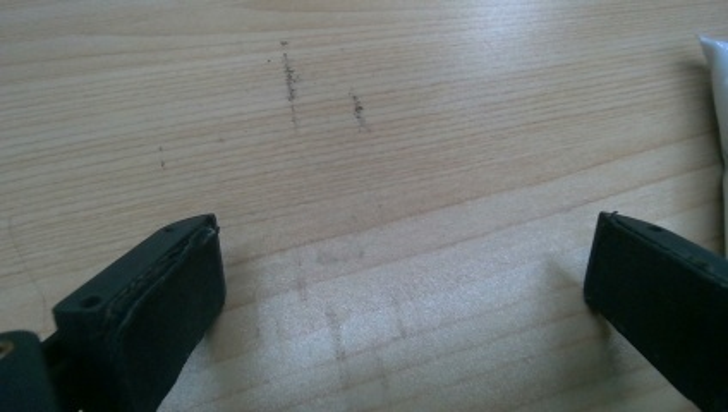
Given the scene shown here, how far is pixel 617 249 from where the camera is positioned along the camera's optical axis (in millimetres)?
75

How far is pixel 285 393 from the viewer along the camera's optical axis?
0.086 m

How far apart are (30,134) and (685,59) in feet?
0.745

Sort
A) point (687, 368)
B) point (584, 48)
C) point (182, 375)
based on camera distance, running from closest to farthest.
point (687, 368) < point (182, 375) < point (584, 48)

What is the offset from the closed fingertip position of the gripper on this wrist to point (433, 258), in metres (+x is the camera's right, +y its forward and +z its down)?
(0.009, -0.013, 0.007)

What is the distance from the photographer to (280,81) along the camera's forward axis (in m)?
0.130

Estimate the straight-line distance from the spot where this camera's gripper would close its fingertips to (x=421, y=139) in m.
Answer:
0.030

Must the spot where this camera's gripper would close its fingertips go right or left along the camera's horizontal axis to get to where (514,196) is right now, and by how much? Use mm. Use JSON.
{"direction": "right", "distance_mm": 34}

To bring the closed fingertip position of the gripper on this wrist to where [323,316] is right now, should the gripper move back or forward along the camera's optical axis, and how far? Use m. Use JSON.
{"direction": "back", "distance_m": 0.019}

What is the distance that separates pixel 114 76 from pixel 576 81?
6.43 inches

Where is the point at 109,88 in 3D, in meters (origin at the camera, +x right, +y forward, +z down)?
(-0.090, 0.130, -0.041)

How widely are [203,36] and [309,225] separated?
91mm

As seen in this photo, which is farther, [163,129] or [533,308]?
[163,129]

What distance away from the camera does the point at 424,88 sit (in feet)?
0.420

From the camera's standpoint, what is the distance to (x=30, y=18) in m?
0.146

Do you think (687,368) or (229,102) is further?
(229,102)

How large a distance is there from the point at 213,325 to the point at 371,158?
6.4 centimetres

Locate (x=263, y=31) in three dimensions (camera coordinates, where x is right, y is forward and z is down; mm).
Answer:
(-38, 142, -67)

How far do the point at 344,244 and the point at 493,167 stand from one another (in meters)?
0.051

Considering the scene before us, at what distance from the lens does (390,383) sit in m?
0.087

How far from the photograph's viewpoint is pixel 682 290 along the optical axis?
6.2cm

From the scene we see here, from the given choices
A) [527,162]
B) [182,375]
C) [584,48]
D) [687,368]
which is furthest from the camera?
[584,48]

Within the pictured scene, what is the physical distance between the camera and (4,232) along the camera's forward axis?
0.105m

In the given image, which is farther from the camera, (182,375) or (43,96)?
(43,96)

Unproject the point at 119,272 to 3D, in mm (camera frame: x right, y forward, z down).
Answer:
(-41, 62, 11)

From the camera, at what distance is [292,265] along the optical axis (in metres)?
0.100

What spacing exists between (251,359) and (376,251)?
0.041m
